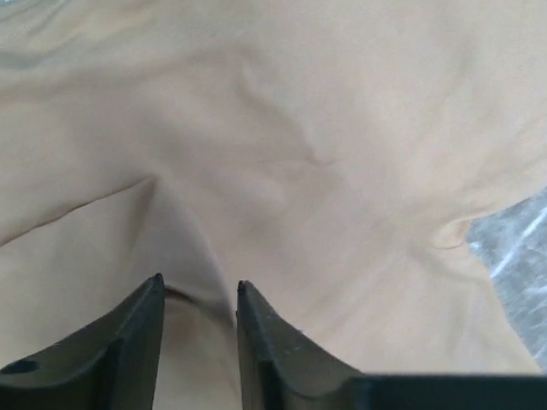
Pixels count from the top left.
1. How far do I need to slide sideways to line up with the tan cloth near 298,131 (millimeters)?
42 millimeters right to line up with the tan cloth near 298,131.
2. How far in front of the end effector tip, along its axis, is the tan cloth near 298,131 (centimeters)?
About 8.5 centimeters.
